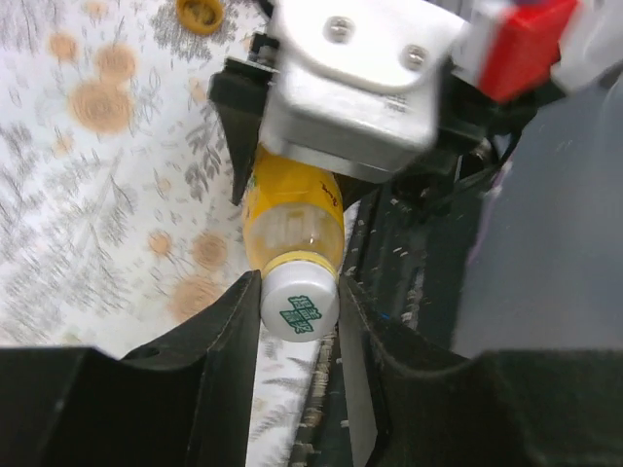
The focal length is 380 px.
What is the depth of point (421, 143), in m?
0.093
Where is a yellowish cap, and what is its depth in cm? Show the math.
Position in the image: (201, 17)
Endpoints: (178, 17), (223, 17)
Size in pixels = 223 - 178 = 45 px
Actual size ≈ 4.0 cm
Distance from the camera = focal length · actual size / size in pixels = 380 · 4.0 / 45 = 33.8 cm
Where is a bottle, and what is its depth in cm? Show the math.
Position in the image: (293, 213)
Endpoints: (244, 244), (344, 244)
Size in pixels = 344 - 244 = 100 px
Actual size ≈ 4.6 cm
Distance from the camera = focal length · actual size / size in pixels = 380 · 4.6 / 100 = 17.5 cm
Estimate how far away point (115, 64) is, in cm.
30.9
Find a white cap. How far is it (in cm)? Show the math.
Position in the image: (299, 305)
Endpoints: (299, 261), (299, 341)
Size in pixels = 341 - 261 = 80 px
Actual size ≈ 3.0 cm
Distance from the camera = focal length · actual size / size in pixels = 380 · 3.0 / 80 = 14.2 cm
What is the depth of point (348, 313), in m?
0.112
